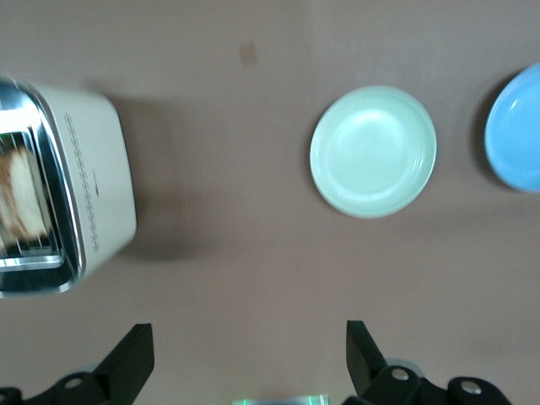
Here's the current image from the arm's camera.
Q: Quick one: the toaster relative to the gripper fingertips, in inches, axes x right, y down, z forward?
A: -8.8, -5.8, 7.9
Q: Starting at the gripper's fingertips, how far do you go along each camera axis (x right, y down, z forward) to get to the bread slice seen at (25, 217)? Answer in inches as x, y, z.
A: -10.7, -1.9, 8.1
